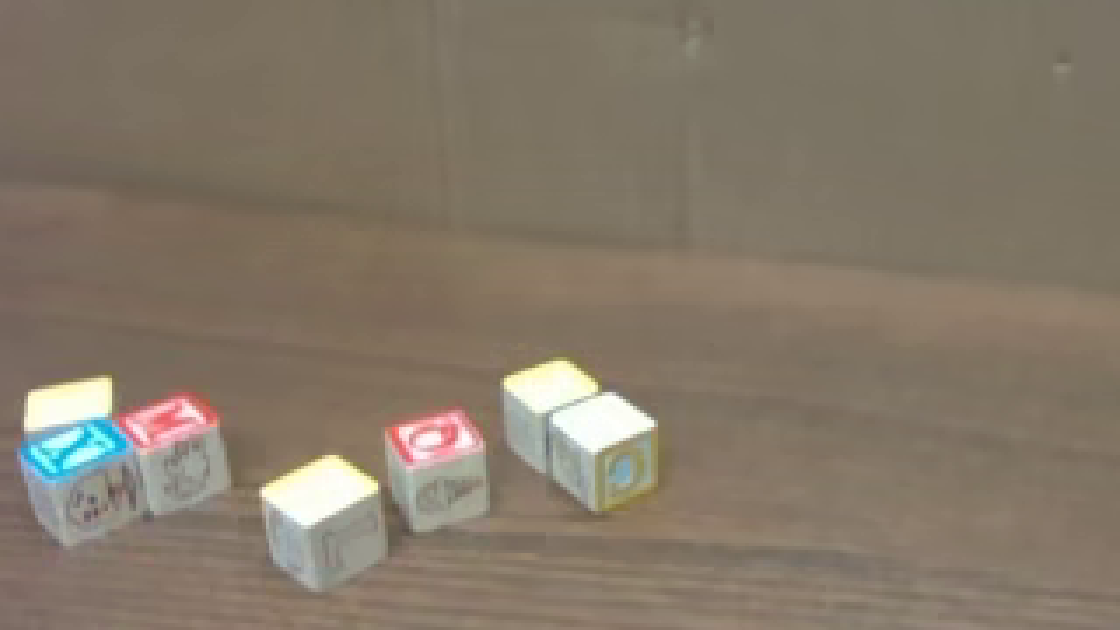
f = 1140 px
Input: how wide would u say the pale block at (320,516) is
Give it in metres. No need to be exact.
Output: 0.04 metres.
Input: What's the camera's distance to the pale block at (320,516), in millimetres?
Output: 377 millimetres.
